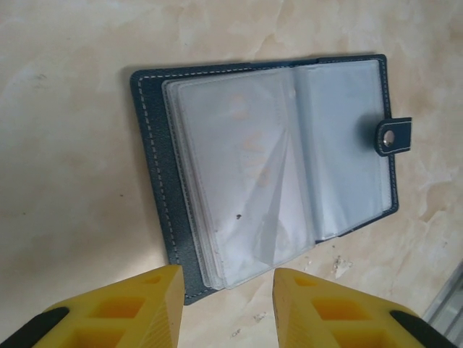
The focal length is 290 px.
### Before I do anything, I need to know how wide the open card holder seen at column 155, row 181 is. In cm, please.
10.2 centimeters

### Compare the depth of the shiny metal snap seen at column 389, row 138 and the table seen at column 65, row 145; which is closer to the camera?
the table

